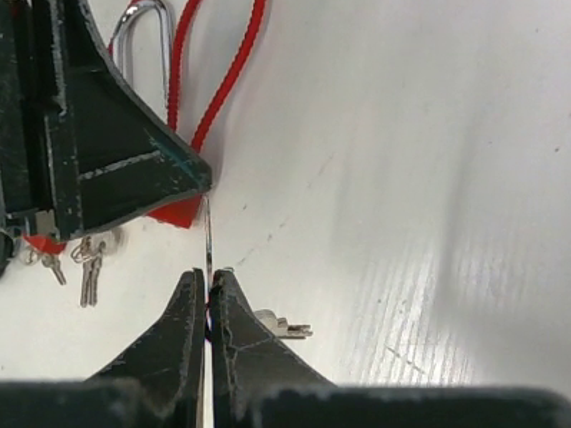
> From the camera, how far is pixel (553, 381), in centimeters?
Roughly 17.4 centimeters.
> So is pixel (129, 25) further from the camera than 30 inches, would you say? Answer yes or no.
No.
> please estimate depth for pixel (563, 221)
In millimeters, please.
180 millimeters or so.
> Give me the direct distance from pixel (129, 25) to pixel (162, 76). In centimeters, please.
5.2 centimeters
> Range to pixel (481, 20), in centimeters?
The camera is 20.5 centimeters from pixel (481, 20).
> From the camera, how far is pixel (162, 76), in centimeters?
About 30.7 centimeters.
